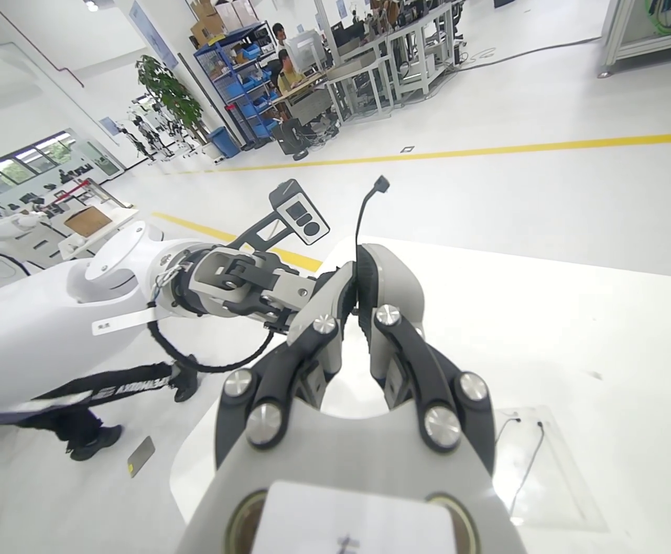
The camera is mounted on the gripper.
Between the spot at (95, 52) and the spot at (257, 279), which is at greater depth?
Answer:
The spot at (95, 52) is the more distant one.
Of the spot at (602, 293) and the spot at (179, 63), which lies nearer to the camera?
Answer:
Looks like the spot at (602, 293).
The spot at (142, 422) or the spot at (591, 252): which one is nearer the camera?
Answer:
I'd say the spot at (591, 252).
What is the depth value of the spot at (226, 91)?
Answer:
About 4.4 metres.
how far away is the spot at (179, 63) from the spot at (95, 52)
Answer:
It's about 2.4 metres.
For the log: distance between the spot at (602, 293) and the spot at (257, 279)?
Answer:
Straight line: 0.5 metres.
